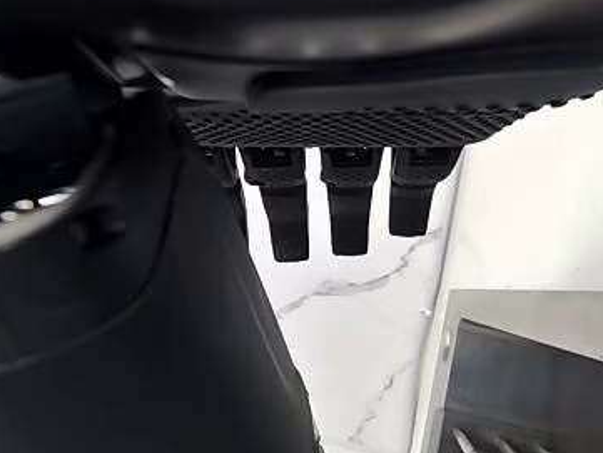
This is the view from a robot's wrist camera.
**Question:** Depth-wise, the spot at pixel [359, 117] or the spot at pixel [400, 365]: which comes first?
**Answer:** The spot at pixel [359, 117]

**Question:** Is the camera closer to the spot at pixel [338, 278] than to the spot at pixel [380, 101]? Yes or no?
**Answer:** No

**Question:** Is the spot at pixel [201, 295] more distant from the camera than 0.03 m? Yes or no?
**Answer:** Yes

